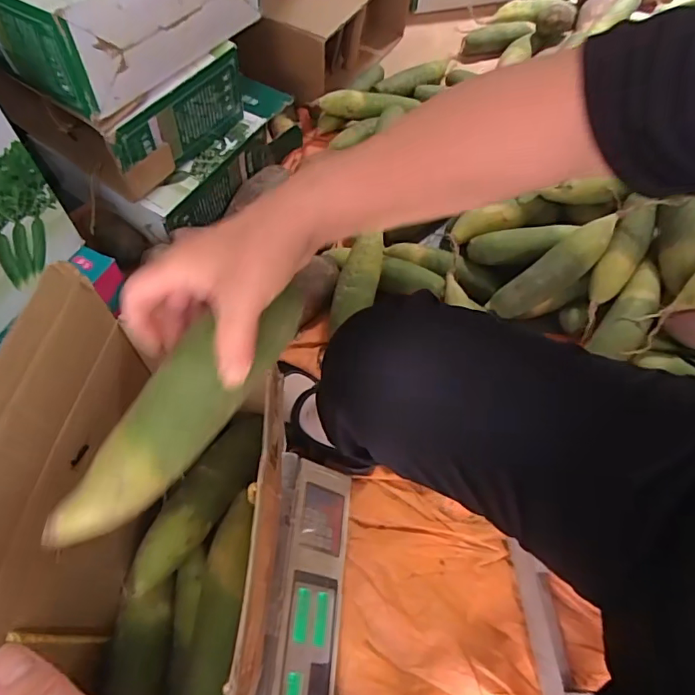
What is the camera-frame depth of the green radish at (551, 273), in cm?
73.7
